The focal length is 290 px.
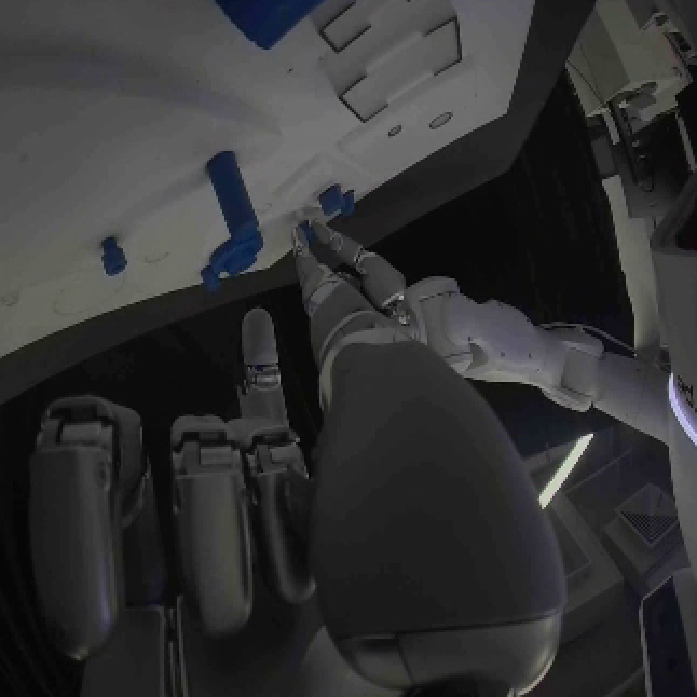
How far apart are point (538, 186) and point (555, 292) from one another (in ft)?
1.337

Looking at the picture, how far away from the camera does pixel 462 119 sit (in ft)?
0.829

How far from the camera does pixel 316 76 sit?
133 millimetres

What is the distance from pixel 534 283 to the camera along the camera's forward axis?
1.271m

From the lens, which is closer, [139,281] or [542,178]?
[139,281]

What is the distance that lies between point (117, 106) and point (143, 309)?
28.2cm

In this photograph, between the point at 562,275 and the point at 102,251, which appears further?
the point at 562,275

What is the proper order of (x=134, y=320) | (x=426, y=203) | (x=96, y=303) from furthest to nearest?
(x=426, y=203)
(x=134, y=320)
(x=96, y=303)

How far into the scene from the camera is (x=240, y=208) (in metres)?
0.135

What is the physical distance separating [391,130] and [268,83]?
0.417 ft

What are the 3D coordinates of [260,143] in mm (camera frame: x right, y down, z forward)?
(-47, -92, 143)

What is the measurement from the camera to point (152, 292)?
26.1 cm

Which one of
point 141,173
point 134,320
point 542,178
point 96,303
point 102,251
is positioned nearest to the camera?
point 141,173

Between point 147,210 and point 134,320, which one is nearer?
point 147,210

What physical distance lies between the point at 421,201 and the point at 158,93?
56.6 centimetres

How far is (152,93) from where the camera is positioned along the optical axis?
7.7 centimetres

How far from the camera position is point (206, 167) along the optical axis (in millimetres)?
133

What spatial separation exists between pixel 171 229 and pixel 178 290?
0.553 ft

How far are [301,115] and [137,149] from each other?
0.100m

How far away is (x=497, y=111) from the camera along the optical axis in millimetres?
266

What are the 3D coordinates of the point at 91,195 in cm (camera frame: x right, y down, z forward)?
(-11.0, -5.8, 9.0)

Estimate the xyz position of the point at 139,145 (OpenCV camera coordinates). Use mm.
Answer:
(-83, -70, 90)

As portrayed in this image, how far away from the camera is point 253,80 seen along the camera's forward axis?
0.114 metres
